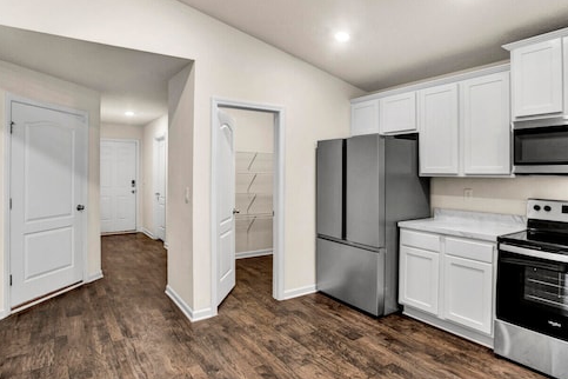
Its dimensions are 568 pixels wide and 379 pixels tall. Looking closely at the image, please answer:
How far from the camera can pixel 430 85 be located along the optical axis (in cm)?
362

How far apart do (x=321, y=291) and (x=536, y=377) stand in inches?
86.5

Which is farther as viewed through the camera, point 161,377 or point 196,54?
point 196,54

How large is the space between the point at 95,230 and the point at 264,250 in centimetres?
265

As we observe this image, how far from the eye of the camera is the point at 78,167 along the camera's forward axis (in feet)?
14.8

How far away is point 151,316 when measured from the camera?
12.2 feet

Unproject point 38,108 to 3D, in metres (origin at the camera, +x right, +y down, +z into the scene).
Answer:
(-2.62, -0.87, 3.97)

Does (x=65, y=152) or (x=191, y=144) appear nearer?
(x=191, y=144)

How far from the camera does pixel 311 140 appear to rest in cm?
425

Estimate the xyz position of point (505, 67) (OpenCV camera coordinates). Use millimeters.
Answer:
(1879, -1035, 3024)

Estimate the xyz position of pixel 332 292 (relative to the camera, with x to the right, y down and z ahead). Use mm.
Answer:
(541, 1138, 4141)

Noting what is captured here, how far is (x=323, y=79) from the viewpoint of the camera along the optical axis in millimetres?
4308

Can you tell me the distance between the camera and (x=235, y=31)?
370cm

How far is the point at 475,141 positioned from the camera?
10.8 feet

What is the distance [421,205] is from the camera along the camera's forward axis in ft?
12.9

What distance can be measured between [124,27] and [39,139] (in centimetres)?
178

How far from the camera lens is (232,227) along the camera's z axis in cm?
441

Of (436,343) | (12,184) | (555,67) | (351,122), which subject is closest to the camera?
(555,67)

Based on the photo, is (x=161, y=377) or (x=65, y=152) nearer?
(x=161, y=377)

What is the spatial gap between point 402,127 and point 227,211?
2143mm

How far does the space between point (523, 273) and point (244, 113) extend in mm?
4531

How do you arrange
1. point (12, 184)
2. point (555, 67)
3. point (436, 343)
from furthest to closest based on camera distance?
point (12, 184), point (436, 343), point (555, 67)

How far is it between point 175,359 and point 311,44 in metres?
3.13
